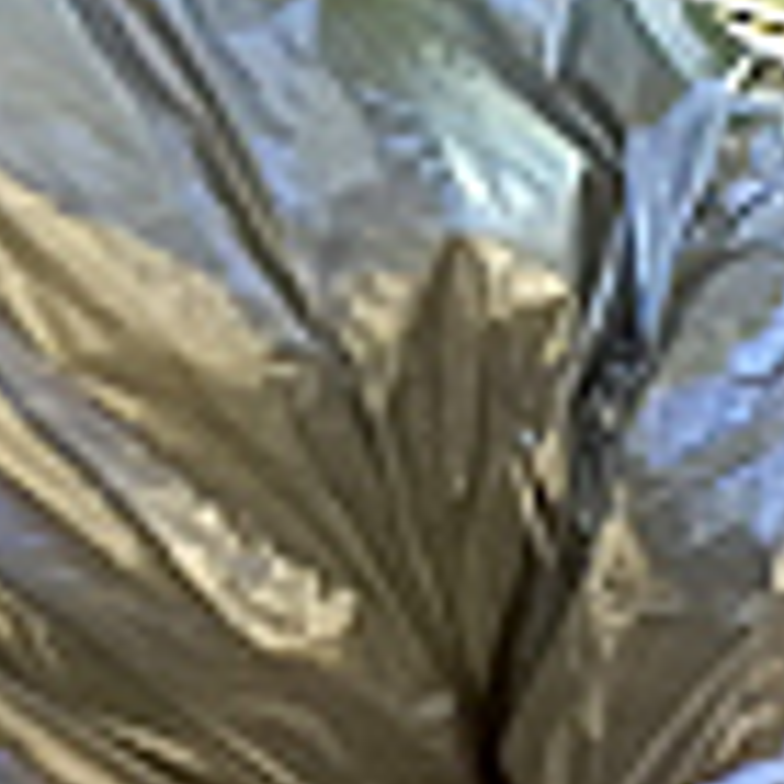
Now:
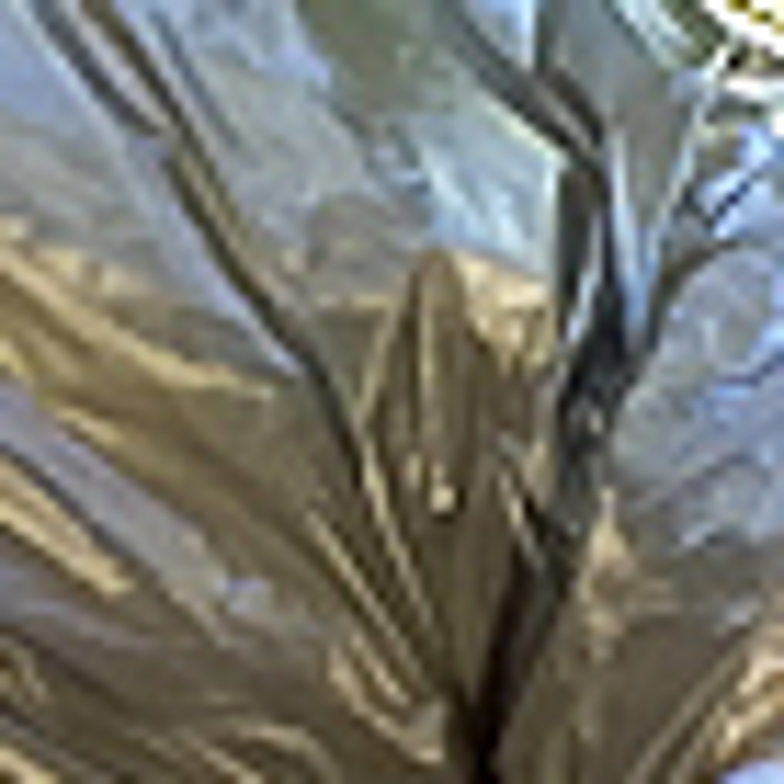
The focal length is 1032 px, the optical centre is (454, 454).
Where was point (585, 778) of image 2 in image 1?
moved
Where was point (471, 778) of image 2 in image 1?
moved
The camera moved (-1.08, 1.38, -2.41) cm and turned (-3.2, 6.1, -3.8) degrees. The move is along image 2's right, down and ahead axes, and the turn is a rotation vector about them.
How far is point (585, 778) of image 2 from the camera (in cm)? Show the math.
Match in image 1: it moved, so can't triangulate
Estimated depth ≈ 12.0 cm
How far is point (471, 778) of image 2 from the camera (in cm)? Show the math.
Match in image 1: it moved, so can't triangulate
Estimated depth ≈ 12.6 cm
